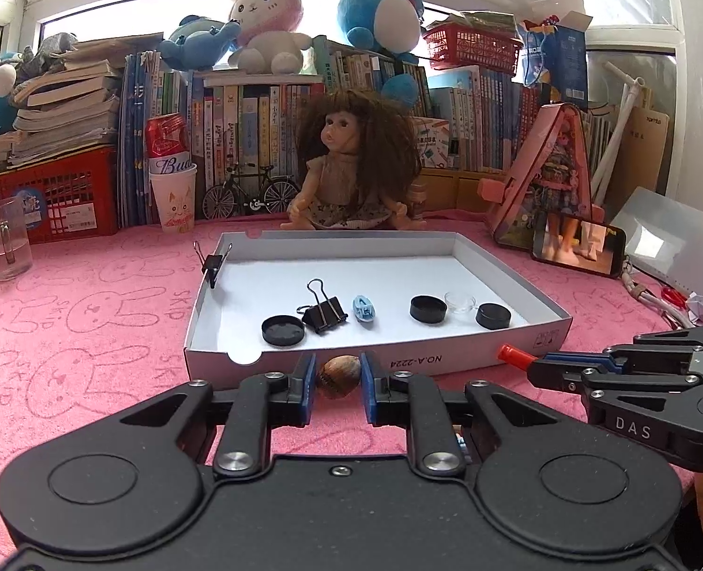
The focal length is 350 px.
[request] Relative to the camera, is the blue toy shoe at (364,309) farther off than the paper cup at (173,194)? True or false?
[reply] false
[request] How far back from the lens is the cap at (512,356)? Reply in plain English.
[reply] The camera is 22.3 centimetres from the cap at (512,356).
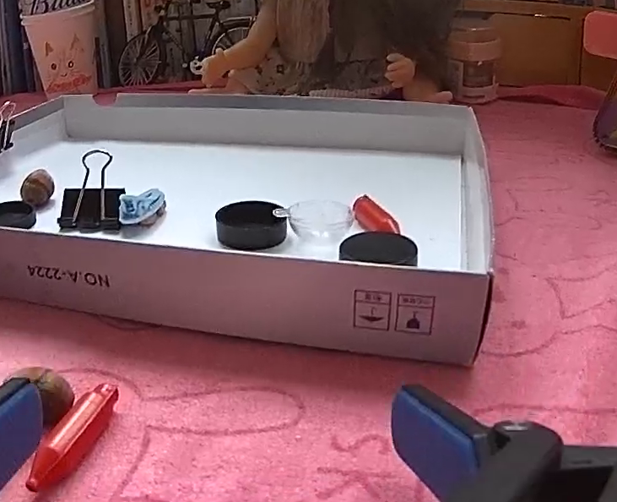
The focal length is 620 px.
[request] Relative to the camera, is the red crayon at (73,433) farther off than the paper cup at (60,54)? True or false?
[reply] false
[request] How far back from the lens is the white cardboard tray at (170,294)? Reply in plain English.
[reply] The camera is 21.9 centimetres from the white cardboard tray at (170,294).
